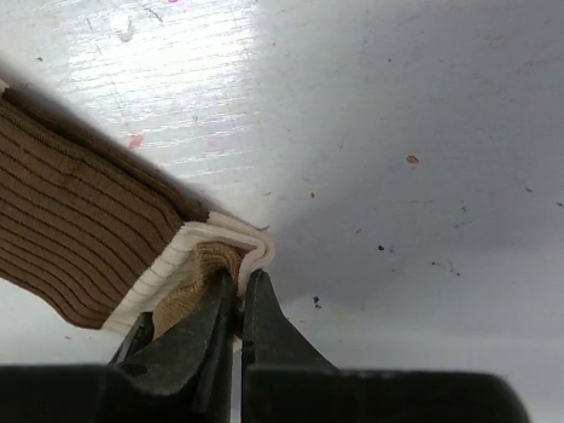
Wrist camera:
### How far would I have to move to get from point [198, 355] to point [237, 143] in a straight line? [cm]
About 6.1 centimeters.

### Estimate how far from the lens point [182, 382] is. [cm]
About 6.4 centimeters.

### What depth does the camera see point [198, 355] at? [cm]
About 8.1 centimeters.

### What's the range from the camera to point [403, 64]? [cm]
About 10.5 centimeters.

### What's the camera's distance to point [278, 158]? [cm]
About 12.5 centimeters.

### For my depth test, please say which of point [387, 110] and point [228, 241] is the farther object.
Point [228, 241].

